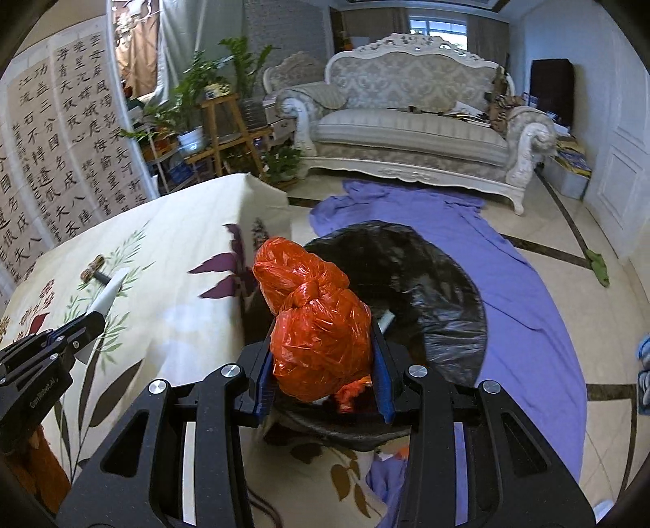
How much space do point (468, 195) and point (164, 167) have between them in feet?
6.525

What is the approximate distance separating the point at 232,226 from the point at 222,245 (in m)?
0.035

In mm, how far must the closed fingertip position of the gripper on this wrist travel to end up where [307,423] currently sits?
115

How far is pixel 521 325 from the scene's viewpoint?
2.458ft

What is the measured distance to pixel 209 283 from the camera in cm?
21.5

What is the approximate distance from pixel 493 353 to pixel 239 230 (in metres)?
0.885

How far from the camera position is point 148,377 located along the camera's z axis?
14.7 centimetres

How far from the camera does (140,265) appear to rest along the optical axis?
0.841 ft

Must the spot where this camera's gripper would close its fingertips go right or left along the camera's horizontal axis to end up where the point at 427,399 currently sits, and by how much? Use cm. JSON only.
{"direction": "right", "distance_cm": 3.0}

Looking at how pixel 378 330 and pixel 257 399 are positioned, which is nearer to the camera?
pixel 257 399

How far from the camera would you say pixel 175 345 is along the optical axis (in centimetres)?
16.9

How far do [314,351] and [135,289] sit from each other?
25.3cm

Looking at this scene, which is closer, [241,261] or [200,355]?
[200,355]

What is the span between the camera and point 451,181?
4.549 ft

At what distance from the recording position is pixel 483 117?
129.0 cm

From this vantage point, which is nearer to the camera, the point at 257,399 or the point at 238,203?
the point at 257,399

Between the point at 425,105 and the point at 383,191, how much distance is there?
0.897 meters

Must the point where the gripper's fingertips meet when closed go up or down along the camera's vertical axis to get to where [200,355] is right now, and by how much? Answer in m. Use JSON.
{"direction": "down", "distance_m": 0.033}

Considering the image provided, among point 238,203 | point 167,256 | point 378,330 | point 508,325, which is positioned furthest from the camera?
point 508,325

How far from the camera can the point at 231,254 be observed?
246mm

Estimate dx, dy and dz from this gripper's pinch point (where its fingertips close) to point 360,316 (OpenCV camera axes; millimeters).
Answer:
(13, -14, -28)

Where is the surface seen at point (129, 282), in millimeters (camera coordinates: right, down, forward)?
(-238, 24, 235)

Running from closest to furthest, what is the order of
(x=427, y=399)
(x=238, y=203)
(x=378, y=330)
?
(x=427, y=399) < (x=378, y=330) < (x=238, y=203)

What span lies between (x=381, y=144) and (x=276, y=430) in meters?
1.551

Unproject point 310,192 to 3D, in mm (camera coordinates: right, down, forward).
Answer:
(-105, -479, 1664)

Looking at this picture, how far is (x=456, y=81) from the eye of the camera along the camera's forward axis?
54.61 inches

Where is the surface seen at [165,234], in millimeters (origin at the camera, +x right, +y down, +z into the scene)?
(-225, -40, 300)
